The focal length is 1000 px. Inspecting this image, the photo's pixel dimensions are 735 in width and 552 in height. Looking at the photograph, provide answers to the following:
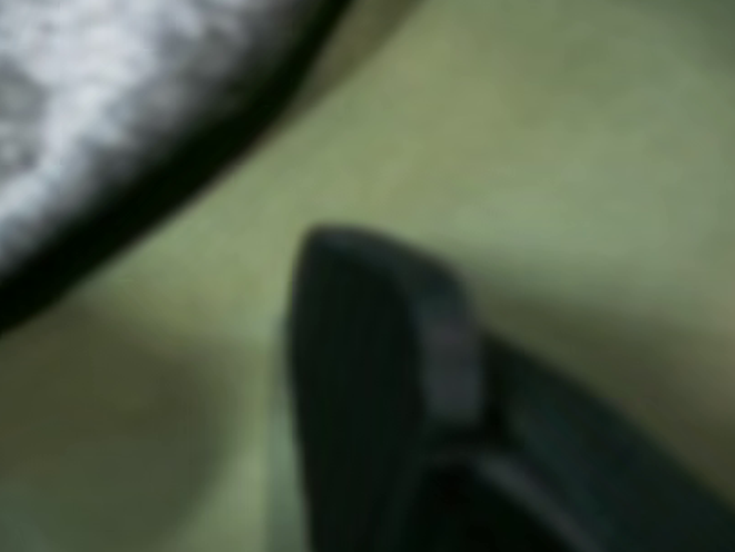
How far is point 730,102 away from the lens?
130mm

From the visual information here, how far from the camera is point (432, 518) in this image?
0.271 feet

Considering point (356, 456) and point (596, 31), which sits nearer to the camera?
point (356, 456)

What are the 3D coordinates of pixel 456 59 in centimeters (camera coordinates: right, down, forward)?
(0.9, -2.6, 13.0)

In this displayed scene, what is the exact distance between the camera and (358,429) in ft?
0.297

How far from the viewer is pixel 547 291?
0.122 meters

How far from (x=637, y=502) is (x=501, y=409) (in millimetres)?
13

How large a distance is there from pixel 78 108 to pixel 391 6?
41mm

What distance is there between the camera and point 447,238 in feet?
0.406

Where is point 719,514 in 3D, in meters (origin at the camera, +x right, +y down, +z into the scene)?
(0.022, 0.016, 0.075)

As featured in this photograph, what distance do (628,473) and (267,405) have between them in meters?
0.051

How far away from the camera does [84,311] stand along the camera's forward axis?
11.8 cm

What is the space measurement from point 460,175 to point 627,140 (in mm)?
18

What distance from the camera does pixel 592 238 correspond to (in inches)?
4.89

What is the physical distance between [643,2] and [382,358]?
0.066 metres

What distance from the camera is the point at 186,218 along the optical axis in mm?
123

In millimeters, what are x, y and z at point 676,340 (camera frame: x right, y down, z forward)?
(31, 7, 122)

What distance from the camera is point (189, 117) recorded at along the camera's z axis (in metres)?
0.118
